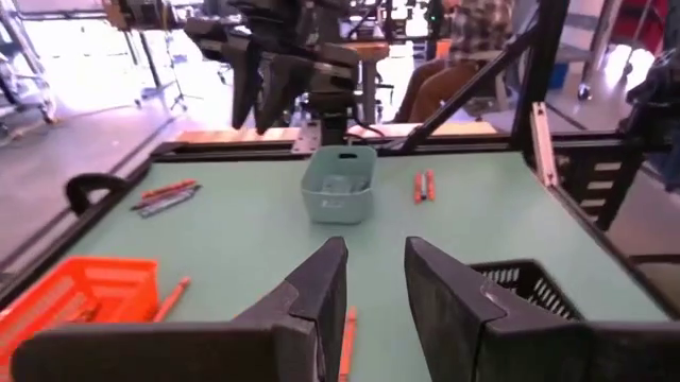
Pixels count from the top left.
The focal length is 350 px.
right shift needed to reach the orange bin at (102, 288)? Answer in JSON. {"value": false}
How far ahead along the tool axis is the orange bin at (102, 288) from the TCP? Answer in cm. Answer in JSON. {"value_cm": 23}
